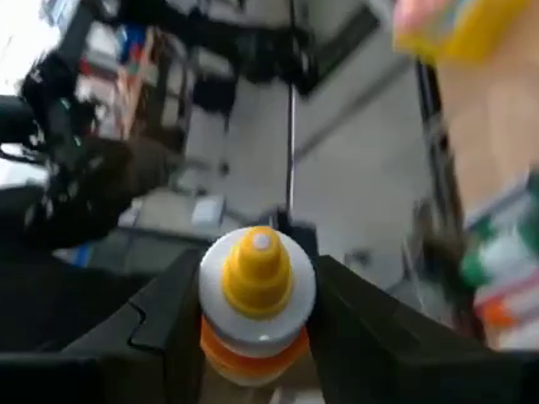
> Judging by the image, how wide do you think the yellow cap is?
In reality, the yellow cap is 1.4 cm wide.
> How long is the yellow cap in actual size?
Based on the photo, the length of the yellow cap is estimated at 1.9 cm.
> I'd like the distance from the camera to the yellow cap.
In this image, the depth of the yellow cap is roughly 8.2 cm.
